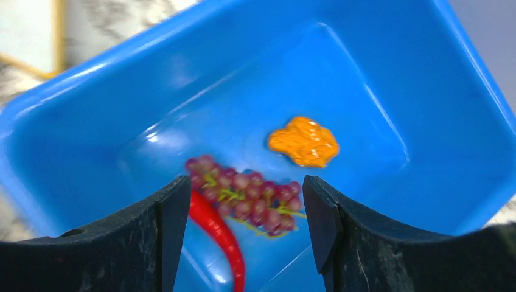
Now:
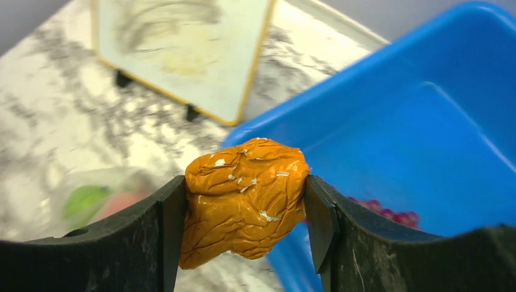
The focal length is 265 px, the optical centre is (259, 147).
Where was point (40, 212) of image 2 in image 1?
out of view
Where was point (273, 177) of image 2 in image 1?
out of view
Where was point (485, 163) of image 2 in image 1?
[367, 120]
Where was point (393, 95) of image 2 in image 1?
[282, 38]
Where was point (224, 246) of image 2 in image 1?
moved
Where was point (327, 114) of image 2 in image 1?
[188, 67]
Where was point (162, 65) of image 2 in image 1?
out of view
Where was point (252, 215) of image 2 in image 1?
out of view
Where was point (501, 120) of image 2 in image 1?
[386, 75]
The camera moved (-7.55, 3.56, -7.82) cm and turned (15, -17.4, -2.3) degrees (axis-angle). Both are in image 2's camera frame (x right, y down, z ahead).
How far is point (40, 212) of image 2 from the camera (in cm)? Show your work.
Same point in image 1: out of view, so can't triangulate
Estimated depth ≈ 40.8 cm
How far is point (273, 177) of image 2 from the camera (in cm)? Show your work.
Same point in image 1: out of view, so can't triangulate
Estimated depth ≈ 13.0 cm
